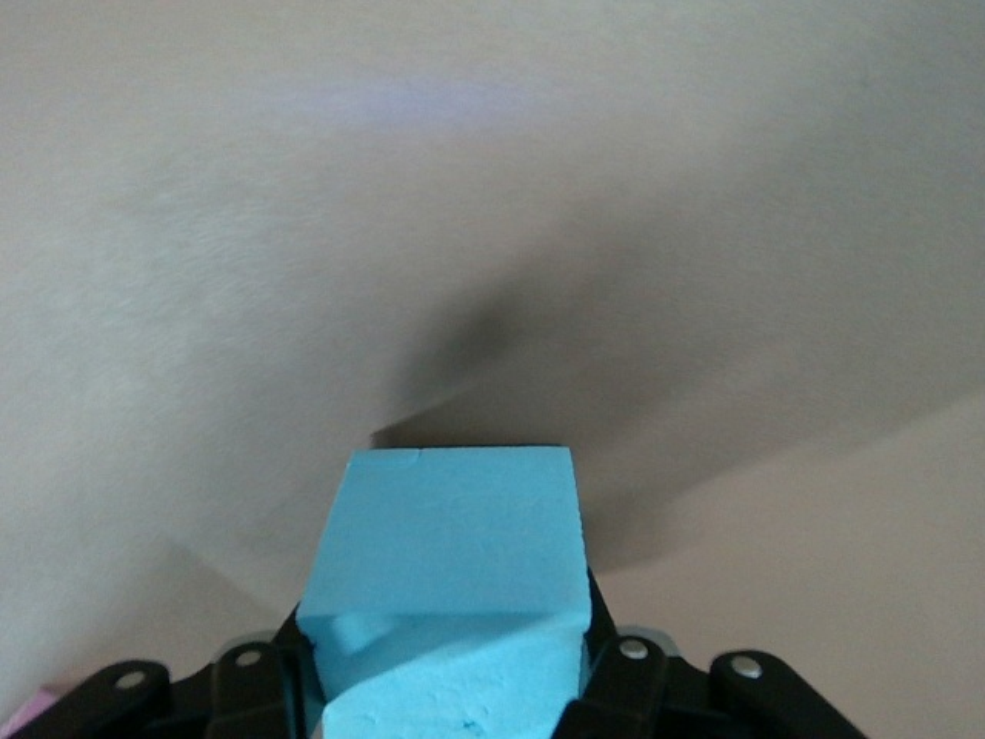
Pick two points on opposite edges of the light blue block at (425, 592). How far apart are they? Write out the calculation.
Real size: about 5.9 cm
Edge pixels: (307, 592), (588, 592)
Apparent size = 588 - 307 = 281 px
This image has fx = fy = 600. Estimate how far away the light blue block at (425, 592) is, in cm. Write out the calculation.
Distance = focal length * real size / apparent size = 600 * 5.9 / 281 = 12.6 cm
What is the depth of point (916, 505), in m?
0.179
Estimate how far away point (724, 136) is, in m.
0.135
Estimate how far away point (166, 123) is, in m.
0.140
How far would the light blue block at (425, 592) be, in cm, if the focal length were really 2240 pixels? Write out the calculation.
Distance = focal length * real size / apparent size = 2240 * 5.9 / 281 = 47.0 cm
